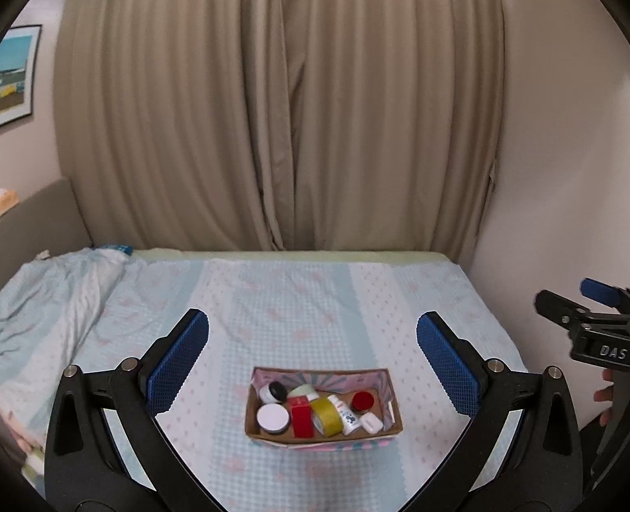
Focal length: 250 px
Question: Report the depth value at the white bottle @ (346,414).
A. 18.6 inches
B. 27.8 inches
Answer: A

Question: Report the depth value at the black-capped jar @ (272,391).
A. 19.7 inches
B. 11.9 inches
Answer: A

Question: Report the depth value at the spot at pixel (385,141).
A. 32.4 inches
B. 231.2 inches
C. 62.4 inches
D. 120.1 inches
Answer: A

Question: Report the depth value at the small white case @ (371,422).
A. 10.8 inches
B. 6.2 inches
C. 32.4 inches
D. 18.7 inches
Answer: D

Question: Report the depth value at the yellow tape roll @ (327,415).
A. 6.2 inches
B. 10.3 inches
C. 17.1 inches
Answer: C

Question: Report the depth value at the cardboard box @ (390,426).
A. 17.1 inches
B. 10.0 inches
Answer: A

